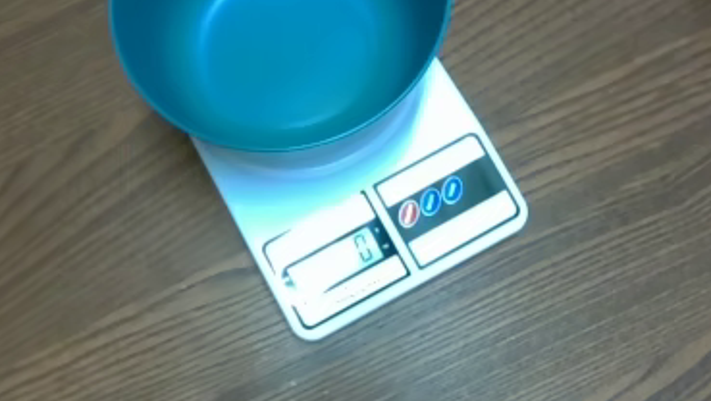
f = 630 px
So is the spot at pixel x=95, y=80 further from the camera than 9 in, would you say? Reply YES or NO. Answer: YES
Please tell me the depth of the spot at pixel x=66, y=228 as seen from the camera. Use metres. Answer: 0.380 m
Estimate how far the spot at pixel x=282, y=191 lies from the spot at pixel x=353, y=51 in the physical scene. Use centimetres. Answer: 9.3 cm
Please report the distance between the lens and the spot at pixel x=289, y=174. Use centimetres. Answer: 36.3 cm
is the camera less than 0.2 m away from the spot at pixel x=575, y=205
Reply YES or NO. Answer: NO
